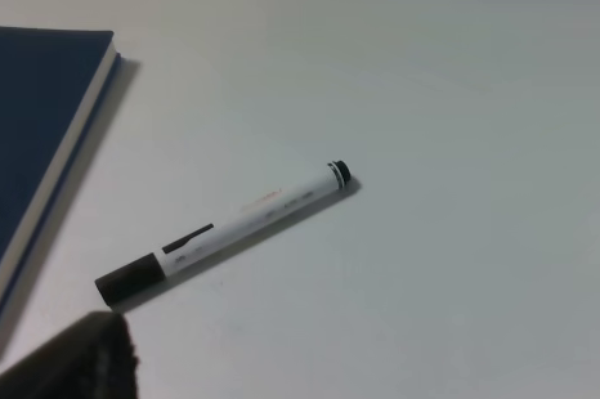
<question>After rotating the image 360 degrees, does the white pen at (152, 269) appear to the left of the navy notebook at (52, 71)?</question>
<answer>no</answer>
<question>If someone wants the gripper to back off from the white pen at (152, 269), which way, right or left, should they move it in the camera's view?</question>
<answer>right</answer>
<question>Were the photo reflected across its vertical midline, where would the navy notebook at (52, 71) end up, right or left?</question>
<answer>right</answer>
